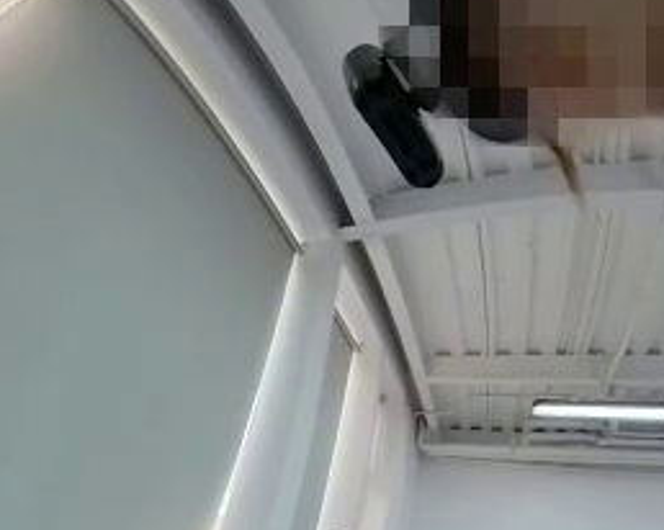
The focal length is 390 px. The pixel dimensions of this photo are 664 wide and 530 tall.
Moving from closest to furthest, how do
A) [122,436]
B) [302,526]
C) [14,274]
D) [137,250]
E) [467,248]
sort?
[14,274], [122,436], [137,250], [302,526], [467,248]

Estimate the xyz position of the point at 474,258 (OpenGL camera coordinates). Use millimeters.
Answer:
(897, 61, -2641)

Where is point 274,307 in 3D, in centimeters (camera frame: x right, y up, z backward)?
(-25.9, -19.0, -181.8)

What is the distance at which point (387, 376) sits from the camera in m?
3.18

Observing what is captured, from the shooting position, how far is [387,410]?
10.846 ft

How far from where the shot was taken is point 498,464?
13.659ft

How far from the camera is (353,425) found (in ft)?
8.53

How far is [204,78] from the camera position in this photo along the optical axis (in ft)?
4.84

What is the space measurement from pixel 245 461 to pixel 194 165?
3.821ft

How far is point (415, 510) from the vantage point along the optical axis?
388.6cm

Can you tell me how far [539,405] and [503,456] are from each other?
1204 mm

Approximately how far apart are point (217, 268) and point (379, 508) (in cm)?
247.9

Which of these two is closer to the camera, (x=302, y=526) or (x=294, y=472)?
(x=294, y=472)

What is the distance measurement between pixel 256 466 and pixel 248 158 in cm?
131.7

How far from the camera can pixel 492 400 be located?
155.18 inches

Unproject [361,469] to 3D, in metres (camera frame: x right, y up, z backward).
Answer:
(0.270, -1.330, -2.466)

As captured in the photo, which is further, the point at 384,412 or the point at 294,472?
the point at 384,412

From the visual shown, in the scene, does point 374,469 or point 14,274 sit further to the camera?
point 374,469

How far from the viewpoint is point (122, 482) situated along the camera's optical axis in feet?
2.68

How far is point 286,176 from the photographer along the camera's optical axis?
1841mm

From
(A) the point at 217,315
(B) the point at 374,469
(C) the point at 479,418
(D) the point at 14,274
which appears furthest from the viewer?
(C) the point at 479,418

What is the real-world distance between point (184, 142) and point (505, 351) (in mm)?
3043

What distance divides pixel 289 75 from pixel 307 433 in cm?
148.2
